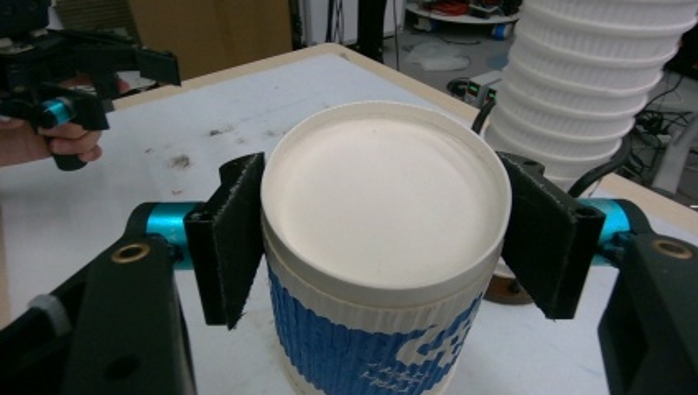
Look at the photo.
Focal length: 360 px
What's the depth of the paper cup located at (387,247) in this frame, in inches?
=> 3.0 in.
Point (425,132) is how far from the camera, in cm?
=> 9.4 cm.
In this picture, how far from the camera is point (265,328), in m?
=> 0.262 m.
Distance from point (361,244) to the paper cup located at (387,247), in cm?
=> 0.6 cm.
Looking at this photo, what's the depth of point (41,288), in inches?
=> 11.3 in.
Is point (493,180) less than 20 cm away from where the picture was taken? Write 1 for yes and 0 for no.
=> 1
